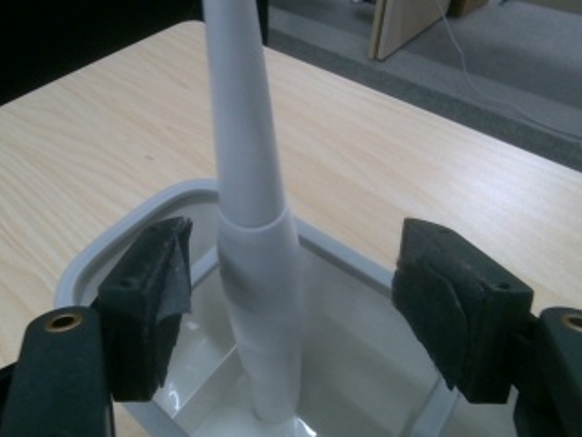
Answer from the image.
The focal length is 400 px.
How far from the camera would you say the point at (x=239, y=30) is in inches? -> Estimated at 2.5 inches.
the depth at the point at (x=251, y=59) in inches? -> 2.7 inches, roughly.
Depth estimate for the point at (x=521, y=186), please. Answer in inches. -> It's about 12.4 inches away.
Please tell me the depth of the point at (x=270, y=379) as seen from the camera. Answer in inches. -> The camera is 5.8 inches from the point at (x=270, y=379).
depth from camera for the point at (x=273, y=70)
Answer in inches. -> It's about 16.1 inches away.
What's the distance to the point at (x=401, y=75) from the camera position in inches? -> It's about 70.0 inches away.
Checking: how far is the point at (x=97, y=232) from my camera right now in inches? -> 10.8 inches, roughly.
